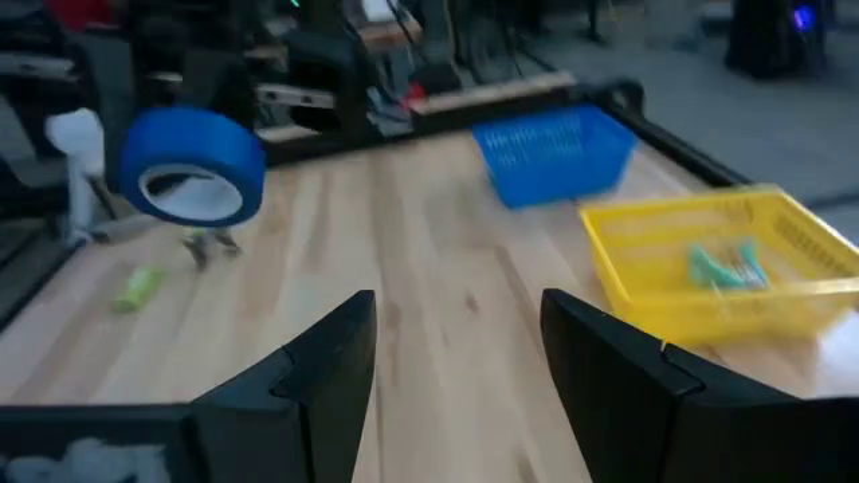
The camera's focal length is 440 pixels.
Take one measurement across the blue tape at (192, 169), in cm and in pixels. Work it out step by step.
Real size ≈ 5.6 cm
Edges: (178, 223), (208, 111)
Apparent size = sqrt((208 - 178)^2 + (223 - 111)^2) = 116 px
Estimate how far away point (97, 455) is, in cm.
3.4
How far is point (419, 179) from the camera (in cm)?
55.9
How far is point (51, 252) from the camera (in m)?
0.531
